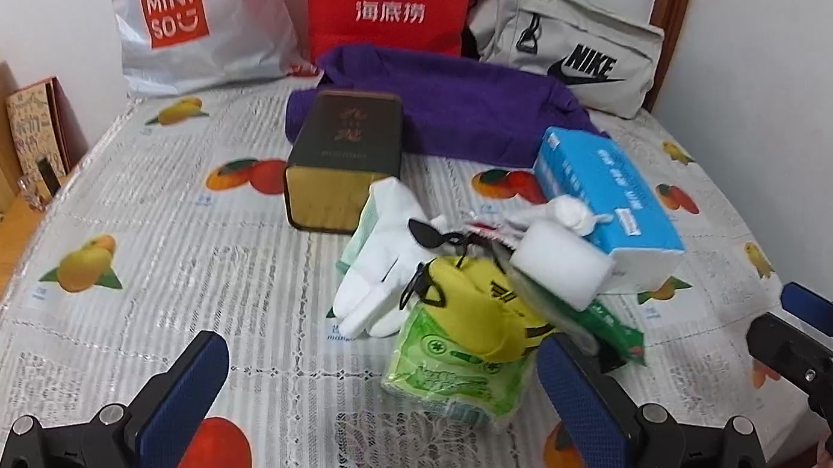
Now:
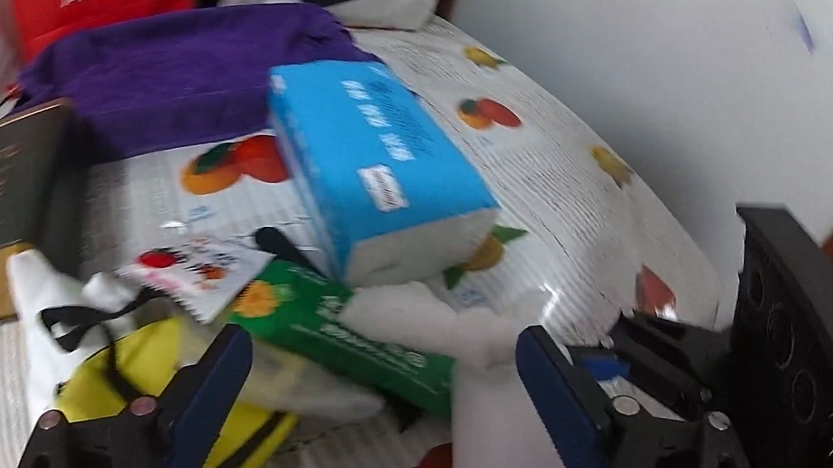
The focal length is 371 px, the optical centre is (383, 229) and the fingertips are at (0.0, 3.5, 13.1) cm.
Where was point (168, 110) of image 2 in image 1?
[469, 132]
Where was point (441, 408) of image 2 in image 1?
[633, 363]
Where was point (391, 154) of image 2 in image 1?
[631, 203]
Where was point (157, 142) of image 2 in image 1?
[452, 152]
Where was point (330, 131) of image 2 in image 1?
[593, 180]
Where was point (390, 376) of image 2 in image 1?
[608, 331]
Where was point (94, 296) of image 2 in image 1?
[440, 226]
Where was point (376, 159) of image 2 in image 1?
[622, 204]
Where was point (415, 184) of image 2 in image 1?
[645, 225]
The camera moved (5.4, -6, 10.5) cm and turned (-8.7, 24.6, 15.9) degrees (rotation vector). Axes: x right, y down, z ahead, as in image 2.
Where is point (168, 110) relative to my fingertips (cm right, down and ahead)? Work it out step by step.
Same point in image 1: (469, 132)
Lens distortion: too large to triangulate
Estimated depth ~ 21.6 cm
Right of the camera ~ -15.0 cm
Down from the camera ~ -8.2 cm
Offset = (right, down, depth) - fingertips = (-15.0, -8.2, 21.6) - (0.0, 3.5, 13.1) = (-15.0, -11.7, 8.5) cm
Is that point where the fingertips would close? no
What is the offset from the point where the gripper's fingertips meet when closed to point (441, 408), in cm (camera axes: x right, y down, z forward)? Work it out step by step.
Same point in image 1: (633, 363)
Lens distortion: large, but it mostly cancels out here
Without the rotation = (633, 363) rotated by (8.7, -24.6, -15.9) degrees = (456, 246)
Disparity in y = 246 - 408 = -162 px
Pixels from centre = 246 - 229 = 17 px
Depth = (focal length * move down - pixels from centre * move ahead) / disparity = (371 * (-6) - 17 * 10.5) / (-162) = (-2226 - 178.5) / (-162) = -2404.5 / (-162) = 14.8 cm
Right of the camera ~ 2.5 cm
Down from the camera ~ 7.8 cm
Offset = (right, down, depth) - fingertips = (2.5, 7.8, 14.8) - (0.0, 3.5, 13.1) = (2.5, 4.3, 1.7) cm
Is that point where the fingertips would close? no
